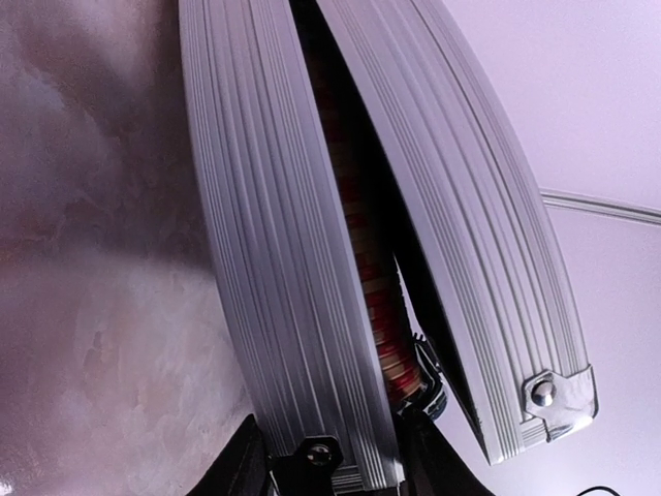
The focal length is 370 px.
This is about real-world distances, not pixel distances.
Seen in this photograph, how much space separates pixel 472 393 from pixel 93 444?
0.12m

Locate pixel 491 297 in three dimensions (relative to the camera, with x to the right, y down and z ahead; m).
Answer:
(0.033, 0.010, 0.070)

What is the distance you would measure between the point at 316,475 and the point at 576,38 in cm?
47.9

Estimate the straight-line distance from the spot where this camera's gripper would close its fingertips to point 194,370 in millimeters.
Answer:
102

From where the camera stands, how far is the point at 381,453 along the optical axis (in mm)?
69

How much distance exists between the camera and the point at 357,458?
69mm

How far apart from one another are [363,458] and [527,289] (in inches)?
1.96

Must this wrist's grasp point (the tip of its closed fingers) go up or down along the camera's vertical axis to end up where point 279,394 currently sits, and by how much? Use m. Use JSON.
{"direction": "up", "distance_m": 0.021}

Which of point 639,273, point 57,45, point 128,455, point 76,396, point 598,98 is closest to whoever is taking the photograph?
point 57,45

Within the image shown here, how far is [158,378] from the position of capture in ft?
0.45

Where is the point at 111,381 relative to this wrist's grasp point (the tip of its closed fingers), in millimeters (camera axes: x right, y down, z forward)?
(-78, -5, 11)

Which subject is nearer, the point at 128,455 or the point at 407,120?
the point at 407,120

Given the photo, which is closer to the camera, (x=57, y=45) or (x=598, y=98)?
(x=57, y=45)

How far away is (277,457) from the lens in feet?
0.23

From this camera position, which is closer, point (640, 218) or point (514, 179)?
point (514, 179)

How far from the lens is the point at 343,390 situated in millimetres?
70

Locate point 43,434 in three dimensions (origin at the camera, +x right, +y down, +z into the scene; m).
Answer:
(-0.082, 0.053, 0.072)

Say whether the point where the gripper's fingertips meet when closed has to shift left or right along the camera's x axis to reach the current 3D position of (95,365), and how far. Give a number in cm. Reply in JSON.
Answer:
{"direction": "left", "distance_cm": 7.8}

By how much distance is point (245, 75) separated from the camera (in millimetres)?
73

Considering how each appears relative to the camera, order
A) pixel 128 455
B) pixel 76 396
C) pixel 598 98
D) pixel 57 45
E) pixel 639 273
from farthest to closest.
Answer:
pixel 639 273
pixel 598 98
pixel 128 455
pixel 76 396
pixel 57 45

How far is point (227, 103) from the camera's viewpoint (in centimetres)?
7.3

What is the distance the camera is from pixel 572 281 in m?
0.66

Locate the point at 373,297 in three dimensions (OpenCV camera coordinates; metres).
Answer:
(0.010, 0.012, 0.086)

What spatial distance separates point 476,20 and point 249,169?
0.40 meters

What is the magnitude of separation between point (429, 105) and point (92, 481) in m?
0.15

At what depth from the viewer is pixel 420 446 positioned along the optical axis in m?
0.07

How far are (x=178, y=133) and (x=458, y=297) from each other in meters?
0.12
